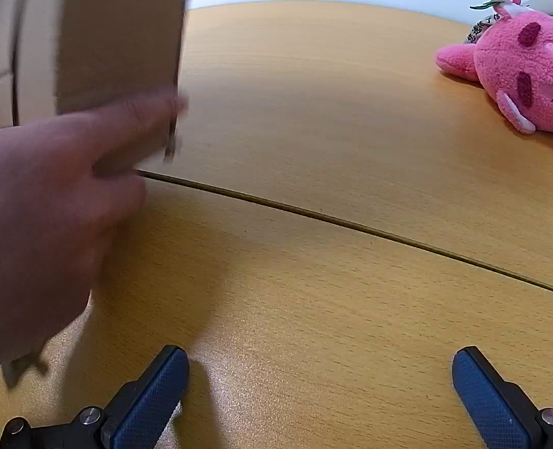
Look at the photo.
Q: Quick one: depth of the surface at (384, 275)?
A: 13.0 cm
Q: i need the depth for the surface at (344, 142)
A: 19.9 cm
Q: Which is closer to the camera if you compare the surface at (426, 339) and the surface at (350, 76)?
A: the surface at (426, 339)
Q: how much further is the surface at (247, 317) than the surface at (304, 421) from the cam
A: 3.1 cm
